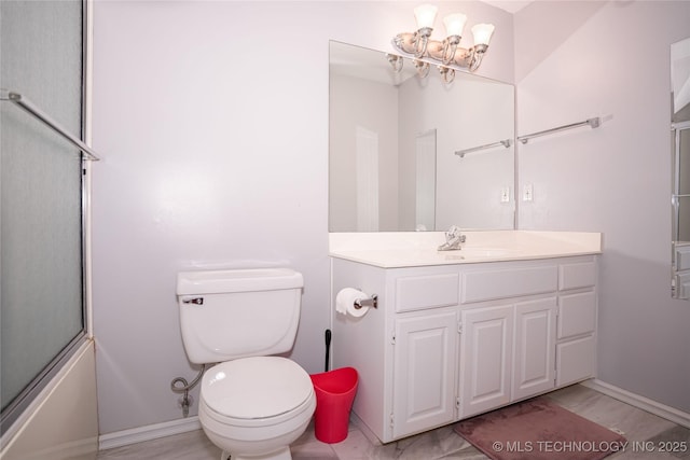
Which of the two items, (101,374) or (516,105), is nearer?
(101,374)

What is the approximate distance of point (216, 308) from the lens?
1376mm

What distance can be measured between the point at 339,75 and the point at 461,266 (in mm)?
1123

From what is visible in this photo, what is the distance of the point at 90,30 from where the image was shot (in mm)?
1364

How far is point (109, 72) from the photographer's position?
1.41 m

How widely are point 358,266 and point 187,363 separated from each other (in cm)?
87

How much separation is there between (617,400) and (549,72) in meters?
1.91

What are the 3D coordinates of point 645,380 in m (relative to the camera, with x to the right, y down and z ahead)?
(1.51, 0.76, 1.78)

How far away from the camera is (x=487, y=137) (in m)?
2.30

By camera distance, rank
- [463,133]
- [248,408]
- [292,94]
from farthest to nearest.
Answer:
[463,133]
[292,94]
[248,408]

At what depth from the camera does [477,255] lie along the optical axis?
70.3 inches

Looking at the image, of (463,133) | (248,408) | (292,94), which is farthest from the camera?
(463,133)

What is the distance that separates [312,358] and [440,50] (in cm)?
189

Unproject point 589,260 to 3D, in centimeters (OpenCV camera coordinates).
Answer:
(133, 16, 192)

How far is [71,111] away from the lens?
1237mm

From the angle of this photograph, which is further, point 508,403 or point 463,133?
point 463,133

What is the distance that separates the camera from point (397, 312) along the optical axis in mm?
1366

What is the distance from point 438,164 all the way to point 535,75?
91cm

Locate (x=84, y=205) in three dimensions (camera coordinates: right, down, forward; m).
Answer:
(-1.00, -0.10, 1.36)

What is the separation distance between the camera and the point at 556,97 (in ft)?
7.02

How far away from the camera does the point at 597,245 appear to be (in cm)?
195

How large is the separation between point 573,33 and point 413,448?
238 cm

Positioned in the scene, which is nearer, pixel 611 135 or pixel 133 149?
pixel 133 149
